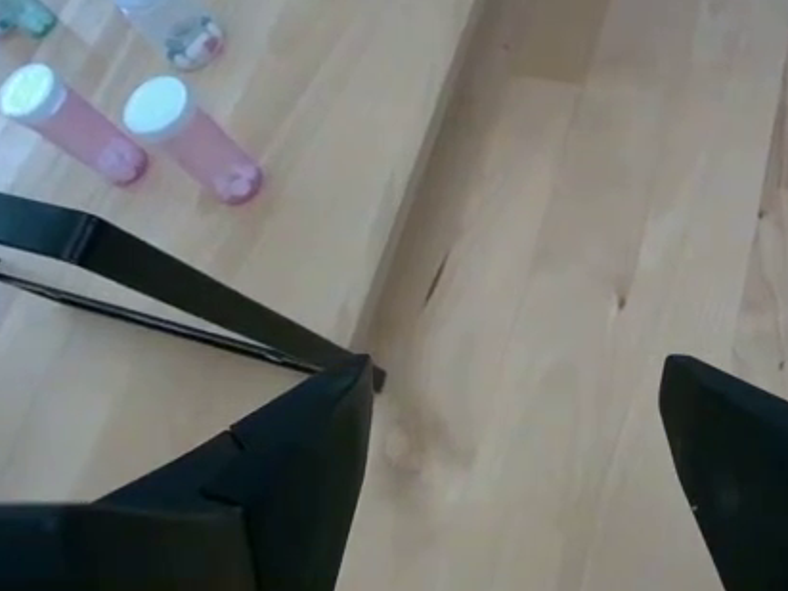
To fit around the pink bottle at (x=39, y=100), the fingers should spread 0.9 inches.
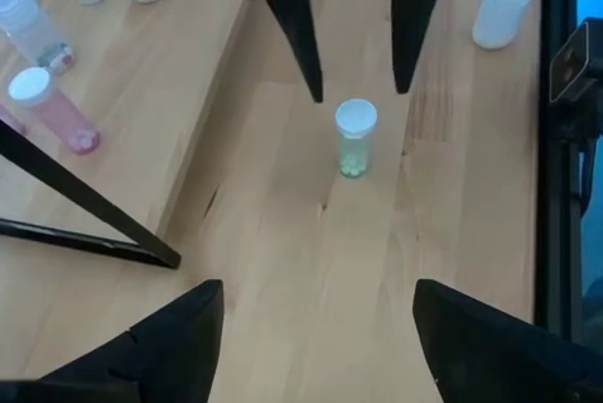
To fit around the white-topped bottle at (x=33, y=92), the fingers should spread 0.9 inches.
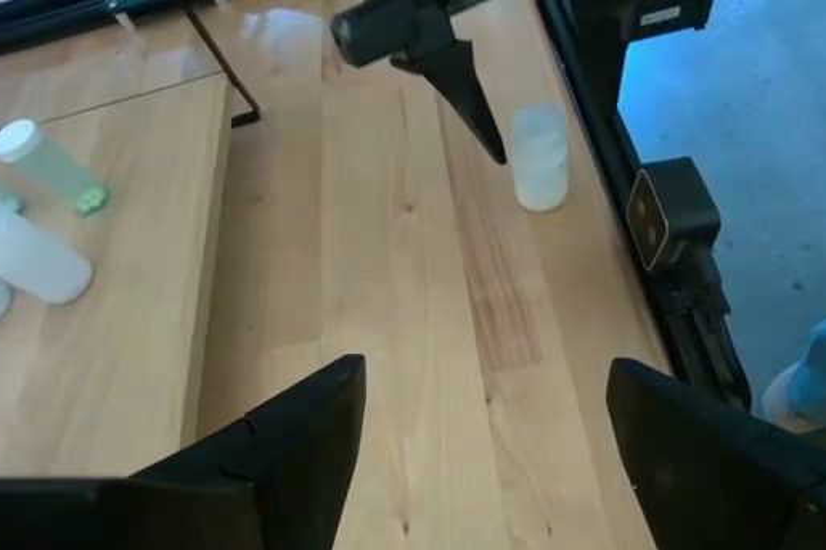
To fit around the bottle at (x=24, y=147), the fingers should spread 1.0 inches.
